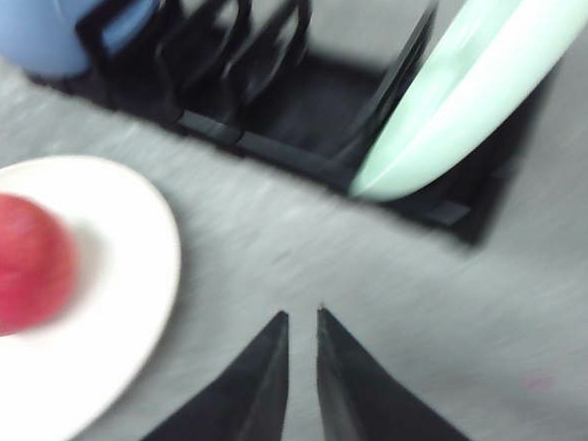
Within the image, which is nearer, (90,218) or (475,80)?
(475,80)

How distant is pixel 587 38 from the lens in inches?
14.65

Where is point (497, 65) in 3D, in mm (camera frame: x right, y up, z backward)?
(68, 52, -152)

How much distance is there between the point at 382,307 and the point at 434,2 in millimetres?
306

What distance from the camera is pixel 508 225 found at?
28.6 centimetres

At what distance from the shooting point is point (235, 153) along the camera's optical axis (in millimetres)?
332

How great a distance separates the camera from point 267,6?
442 mm

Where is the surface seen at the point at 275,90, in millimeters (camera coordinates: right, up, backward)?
(-14, 103, -358)

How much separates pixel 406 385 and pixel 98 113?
12.38 inches

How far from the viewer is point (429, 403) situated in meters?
0.234

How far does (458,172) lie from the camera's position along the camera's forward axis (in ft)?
0.821

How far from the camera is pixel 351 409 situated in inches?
3.05

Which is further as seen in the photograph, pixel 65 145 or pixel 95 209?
pixel 65 145

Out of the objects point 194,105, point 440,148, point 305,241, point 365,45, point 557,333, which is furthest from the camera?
point 365,45

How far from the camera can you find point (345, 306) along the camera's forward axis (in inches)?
10.53

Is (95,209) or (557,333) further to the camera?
(95,209)

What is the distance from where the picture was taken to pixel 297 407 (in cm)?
24.0

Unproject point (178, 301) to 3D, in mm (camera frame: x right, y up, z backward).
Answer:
(-71, -50, -281)

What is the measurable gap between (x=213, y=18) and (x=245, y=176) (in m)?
0.116

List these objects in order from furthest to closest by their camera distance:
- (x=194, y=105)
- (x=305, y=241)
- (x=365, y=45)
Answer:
(x=365, y=45) > (x=194, y=105) > (x=305, y=241)

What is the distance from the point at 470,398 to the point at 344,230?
12.1 cm
